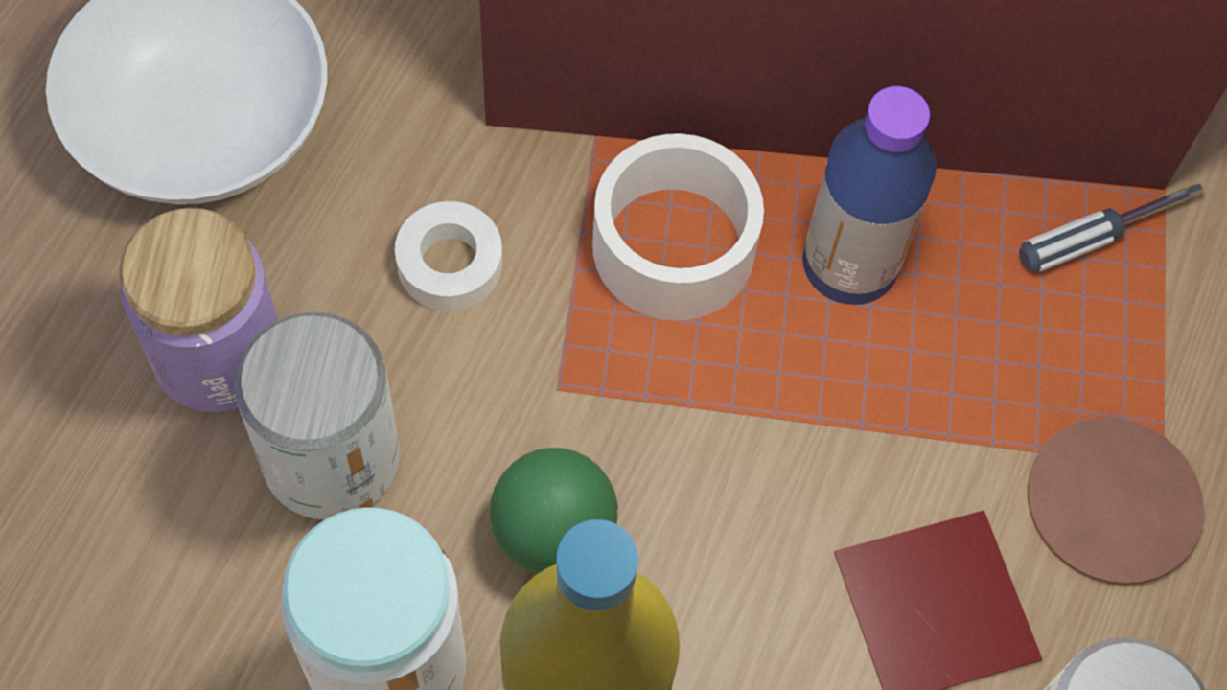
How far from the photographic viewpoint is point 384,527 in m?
0.875

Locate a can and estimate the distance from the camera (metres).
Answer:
(318, 414), 0.932 metres

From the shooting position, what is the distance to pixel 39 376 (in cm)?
105.4

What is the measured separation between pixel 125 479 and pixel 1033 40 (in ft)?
1.753

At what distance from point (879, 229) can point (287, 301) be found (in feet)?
1.090

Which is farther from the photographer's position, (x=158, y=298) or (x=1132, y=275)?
(x=1132, y=275)

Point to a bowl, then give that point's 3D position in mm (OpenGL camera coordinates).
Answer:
(186, 93), at (-250, 148, -1127)

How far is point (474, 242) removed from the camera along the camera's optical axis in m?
1.083

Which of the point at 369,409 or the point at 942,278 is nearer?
the point at 369,409

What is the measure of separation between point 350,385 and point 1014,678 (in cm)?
37.7

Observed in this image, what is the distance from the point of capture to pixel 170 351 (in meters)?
0.973

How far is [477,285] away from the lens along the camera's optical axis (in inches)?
41.93

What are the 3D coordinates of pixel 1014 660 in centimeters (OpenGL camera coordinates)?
(20.9, -16.5, -100.3)

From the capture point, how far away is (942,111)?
1.071 m

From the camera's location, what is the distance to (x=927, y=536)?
1.030m

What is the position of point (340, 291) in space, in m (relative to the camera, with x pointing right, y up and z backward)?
(-0.153, 0.030, -1.081)

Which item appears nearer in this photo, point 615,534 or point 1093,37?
point 615,534

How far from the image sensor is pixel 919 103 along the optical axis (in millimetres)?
955
